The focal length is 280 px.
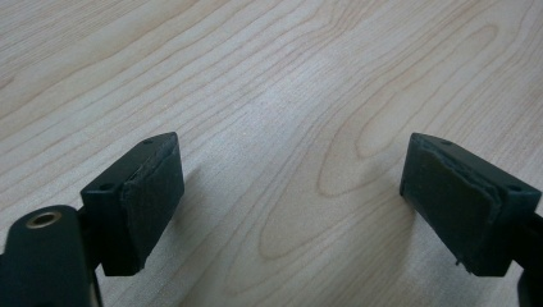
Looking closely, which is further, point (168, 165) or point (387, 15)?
point (387, 15)

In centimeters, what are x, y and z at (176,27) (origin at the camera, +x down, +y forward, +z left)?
(-6.2, 13.6, 4.7)

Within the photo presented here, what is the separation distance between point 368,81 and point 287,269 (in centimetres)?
8.6

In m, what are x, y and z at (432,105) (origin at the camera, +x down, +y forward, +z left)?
(-0.021, 0.118, -0.069)

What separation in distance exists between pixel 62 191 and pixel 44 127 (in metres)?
0.031

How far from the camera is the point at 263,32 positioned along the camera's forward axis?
0.135 m

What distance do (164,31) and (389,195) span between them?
12.6 cm

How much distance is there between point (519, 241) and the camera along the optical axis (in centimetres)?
5.8

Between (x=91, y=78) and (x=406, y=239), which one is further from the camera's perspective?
(x=91, y=78)

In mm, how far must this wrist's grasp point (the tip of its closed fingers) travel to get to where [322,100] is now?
28

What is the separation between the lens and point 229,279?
0.089 meters

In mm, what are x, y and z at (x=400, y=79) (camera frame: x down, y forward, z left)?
(-33, 124, -57)

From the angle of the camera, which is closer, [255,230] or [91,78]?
[255,230]

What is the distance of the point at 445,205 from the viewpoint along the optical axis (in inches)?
2.85

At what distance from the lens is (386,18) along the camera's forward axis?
5.52 inches

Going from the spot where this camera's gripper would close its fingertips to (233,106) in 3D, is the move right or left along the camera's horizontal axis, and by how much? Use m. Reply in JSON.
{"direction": "left", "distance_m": 0.026}

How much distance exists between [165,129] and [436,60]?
0.125 meters

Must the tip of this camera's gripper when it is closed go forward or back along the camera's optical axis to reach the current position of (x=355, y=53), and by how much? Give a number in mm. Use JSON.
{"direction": "forward", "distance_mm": 18}

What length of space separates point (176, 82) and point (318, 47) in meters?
0.067

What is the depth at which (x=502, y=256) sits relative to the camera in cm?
6.1

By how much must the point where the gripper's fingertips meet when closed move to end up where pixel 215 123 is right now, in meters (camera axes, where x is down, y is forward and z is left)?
(-0.014, 0.002, 0.033)

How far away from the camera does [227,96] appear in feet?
0.390

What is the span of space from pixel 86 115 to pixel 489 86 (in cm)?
17.5

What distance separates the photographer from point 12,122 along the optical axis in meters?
0.112

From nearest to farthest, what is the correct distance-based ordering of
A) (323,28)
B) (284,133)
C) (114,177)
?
1. (114,177)
2. (284,133)
3. (323,28)

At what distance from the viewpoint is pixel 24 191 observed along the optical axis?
101mm

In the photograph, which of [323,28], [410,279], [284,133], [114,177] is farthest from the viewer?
[323,28]
